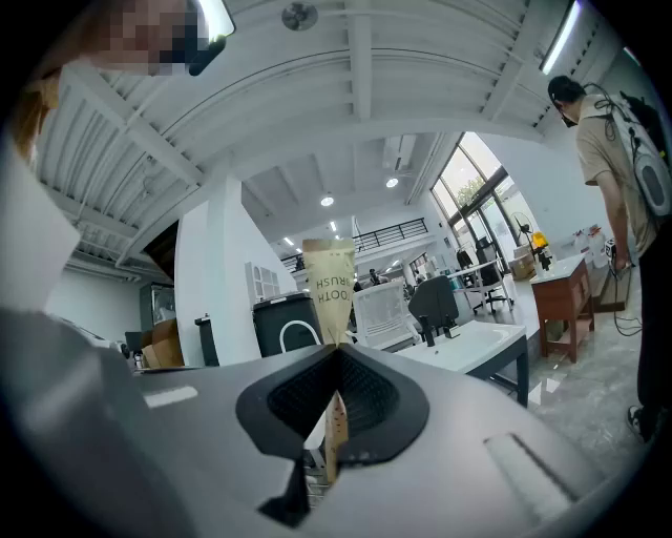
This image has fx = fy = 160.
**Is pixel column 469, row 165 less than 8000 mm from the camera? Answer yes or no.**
Yes.

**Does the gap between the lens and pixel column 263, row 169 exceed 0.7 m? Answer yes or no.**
Yes.

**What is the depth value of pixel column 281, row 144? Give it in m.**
1.25 m.

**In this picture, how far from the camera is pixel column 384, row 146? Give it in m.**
4.03 m.

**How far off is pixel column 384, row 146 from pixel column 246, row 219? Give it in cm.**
441 cm.

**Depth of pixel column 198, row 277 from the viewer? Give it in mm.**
1570 mm.

